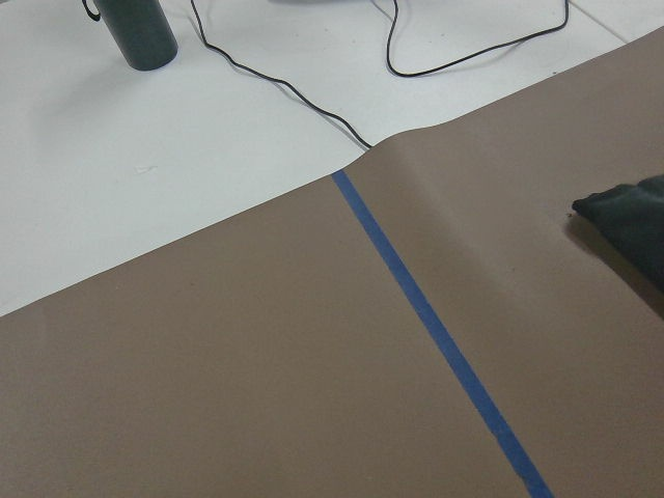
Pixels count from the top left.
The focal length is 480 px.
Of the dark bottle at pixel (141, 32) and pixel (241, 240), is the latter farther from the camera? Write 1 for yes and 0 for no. 0
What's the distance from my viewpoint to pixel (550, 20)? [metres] Depth: 0.598 m.
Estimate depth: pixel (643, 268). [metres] Close to 0.299 m.
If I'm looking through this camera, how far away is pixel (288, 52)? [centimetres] Around 62.1 cm.
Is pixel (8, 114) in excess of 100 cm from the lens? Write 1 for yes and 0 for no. 0
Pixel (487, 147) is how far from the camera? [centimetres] Roughly 36.5 cm from the viewpoint.
